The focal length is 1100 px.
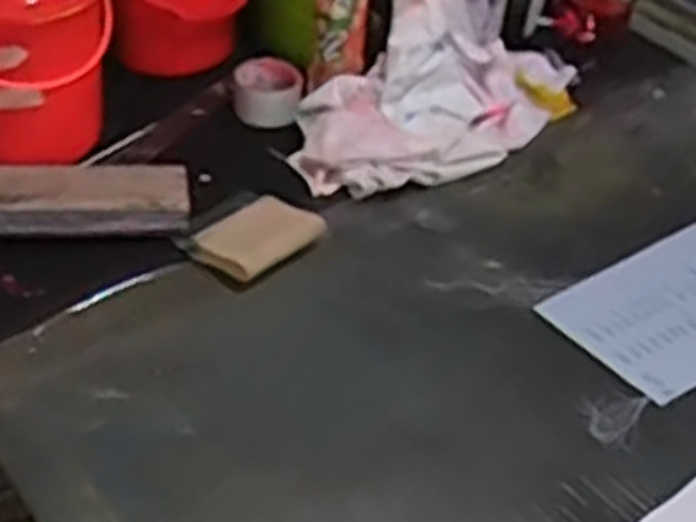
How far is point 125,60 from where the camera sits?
1.303m

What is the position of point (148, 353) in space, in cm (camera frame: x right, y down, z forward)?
(-18.0, 8.3, 97.6)

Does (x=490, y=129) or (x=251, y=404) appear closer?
(x=251, y=404)

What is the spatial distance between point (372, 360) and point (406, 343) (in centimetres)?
3.9

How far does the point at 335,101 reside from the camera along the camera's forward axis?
1.217 metres

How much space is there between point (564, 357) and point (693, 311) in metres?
0.144

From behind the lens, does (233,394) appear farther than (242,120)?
No

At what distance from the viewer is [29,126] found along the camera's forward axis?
3.696ft

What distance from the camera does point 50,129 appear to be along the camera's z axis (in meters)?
1.140

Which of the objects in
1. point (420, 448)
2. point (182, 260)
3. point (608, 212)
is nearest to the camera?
point (420, 448)

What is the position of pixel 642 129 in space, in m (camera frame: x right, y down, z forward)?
(0.343, -0.151, 1.336)

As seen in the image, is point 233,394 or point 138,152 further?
point 138,152

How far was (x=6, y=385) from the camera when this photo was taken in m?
0.913

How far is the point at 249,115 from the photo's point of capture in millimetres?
1276

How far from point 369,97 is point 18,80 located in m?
0.380

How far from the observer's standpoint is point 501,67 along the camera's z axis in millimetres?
1311

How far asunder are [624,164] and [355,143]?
309mm

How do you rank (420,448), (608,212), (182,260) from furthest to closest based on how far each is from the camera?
(608,212)
(182,260)
(420,448)

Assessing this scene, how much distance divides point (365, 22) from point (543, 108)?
0.780 feet

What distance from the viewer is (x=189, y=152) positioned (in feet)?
4.035

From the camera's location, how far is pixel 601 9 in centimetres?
149.6

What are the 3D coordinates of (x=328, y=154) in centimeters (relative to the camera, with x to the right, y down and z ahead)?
(-2.2, -11.2, 118.1)

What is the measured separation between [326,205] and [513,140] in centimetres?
26.3
